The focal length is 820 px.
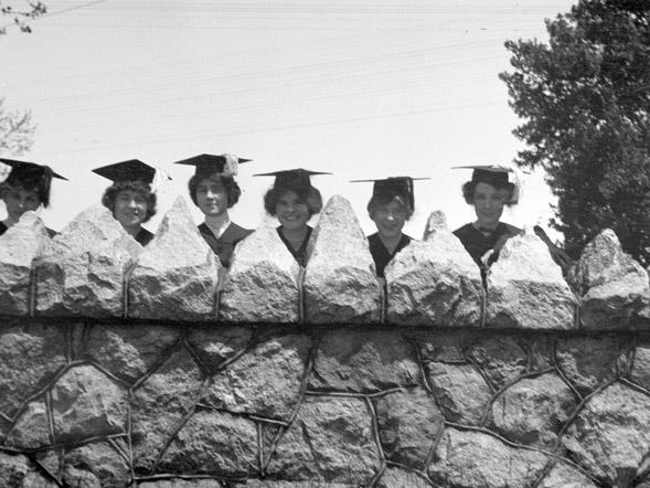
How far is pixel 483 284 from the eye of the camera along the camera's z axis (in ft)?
10.5

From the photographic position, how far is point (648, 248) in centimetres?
1482

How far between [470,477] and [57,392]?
1597mm

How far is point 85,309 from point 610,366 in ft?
6.71

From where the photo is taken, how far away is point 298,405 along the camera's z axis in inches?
124

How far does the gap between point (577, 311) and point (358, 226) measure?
3.04 feet

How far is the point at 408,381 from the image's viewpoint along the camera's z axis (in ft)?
10.4

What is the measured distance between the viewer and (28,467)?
3.12 metres

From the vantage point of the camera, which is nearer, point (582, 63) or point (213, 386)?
point (213, 386)

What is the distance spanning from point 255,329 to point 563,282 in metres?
1.22

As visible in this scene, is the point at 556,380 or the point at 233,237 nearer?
the point at 556,380

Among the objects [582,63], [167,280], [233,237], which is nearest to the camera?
[167,280]

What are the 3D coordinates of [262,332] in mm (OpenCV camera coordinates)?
(-241, 341, 3166)

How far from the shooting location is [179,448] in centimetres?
313

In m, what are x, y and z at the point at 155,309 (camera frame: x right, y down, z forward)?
(-0.63, 0.24, 3.09)

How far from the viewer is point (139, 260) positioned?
3.12 m

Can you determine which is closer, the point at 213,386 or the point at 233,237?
the point at 213,386

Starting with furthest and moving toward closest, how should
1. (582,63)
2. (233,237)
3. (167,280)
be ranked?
(582,63) → (233,237) → (167,280)

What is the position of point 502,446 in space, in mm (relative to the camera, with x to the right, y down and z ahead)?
(688, 784, 3178)

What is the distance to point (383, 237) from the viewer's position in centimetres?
534

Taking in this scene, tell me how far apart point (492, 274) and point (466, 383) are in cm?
44

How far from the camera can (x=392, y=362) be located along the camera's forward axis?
125 inches

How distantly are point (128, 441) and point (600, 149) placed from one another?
1369cm
